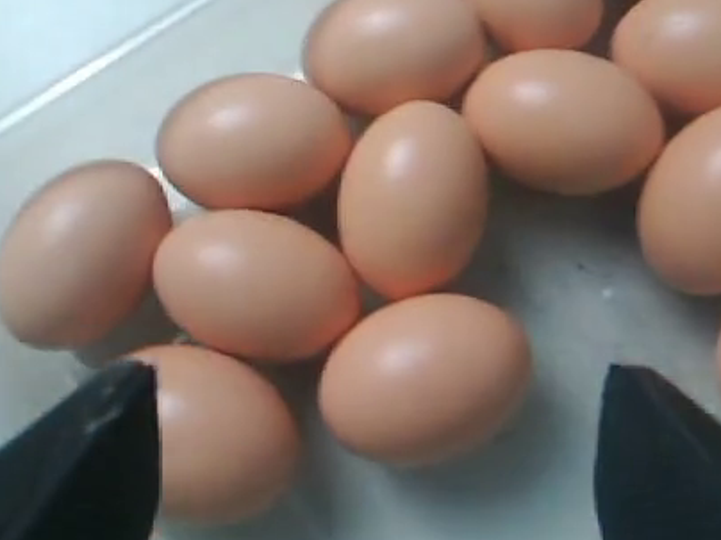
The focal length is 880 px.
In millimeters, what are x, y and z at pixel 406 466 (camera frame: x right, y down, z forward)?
(12, 49, 226)

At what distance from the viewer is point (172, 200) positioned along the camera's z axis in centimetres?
26.9

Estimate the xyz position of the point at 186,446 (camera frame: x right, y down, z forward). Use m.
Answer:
(-0.042, 0.043, 0.223)

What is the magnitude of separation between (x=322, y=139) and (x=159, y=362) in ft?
0.247

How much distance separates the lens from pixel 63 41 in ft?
1.011

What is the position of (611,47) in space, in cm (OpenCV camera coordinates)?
(7.7, -6.8, 26.3)

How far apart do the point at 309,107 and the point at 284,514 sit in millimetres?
117

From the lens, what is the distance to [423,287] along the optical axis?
245mm

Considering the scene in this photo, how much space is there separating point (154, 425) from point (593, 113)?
0.531ft

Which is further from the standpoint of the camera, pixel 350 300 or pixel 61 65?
pixel 61 65

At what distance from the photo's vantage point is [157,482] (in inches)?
4.82

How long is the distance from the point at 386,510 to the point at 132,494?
15.8 cm

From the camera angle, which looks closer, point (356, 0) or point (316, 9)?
point (356, 0)

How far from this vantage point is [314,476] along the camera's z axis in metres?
0.263

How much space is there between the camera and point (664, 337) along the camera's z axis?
0.262m

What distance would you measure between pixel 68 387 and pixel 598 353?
16.2 cm

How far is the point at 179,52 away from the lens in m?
0.303

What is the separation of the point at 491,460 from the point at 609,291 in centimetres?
6.2

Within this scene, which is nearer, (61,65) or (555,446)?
(555,446)

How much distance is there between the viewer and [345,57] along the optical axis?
0.252 metres

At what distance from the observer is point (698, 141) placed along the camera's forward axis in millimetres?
232
